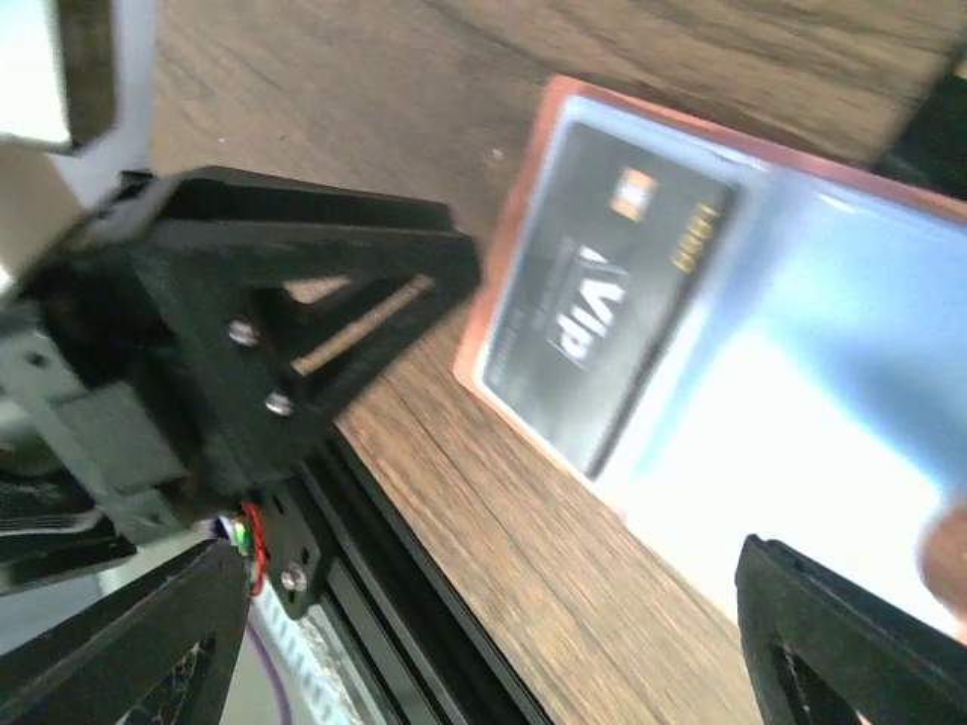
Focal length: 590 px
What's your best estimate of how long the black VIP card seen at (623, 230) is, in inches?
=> around 3.4 in
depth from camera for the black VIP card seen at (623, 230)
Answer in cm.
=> around 15.0 cm
